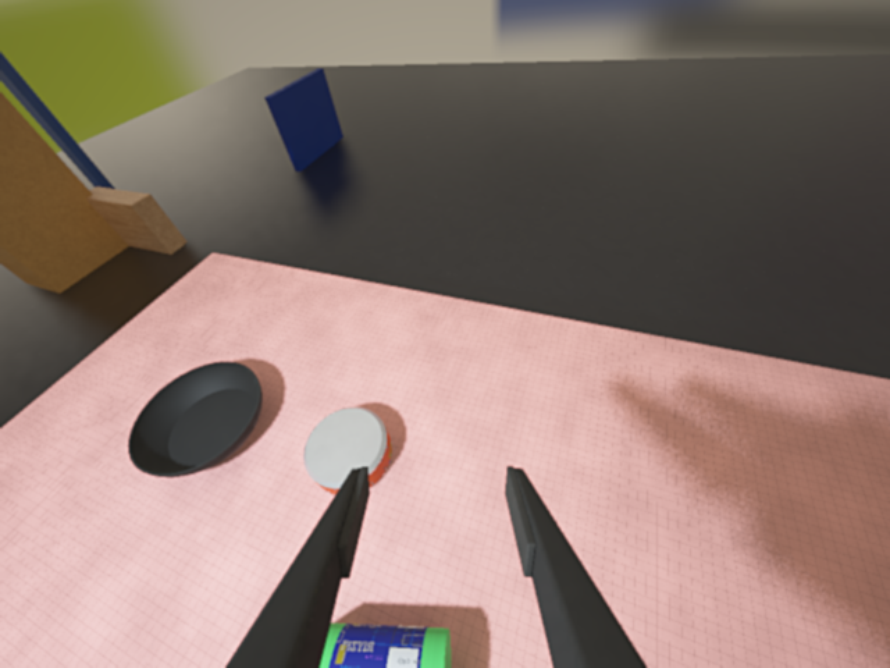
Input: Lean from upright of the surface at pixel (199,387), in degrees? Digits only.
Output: 36
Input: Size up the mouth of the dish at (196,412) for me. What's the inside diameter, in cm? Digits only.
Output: 14
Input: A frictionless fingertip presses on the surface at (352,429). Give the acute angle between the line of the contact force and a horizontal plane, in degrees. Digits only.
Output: 90
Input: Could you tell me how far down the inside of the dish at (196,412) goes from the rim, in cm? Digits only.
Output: 3
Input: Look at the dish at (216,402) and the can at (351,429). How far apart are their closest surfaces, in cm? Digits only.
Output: 7
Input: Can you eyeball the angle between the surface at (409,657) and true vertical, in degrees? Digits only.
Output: 65
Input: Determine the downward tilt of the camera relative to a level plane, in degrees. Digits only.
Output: 49
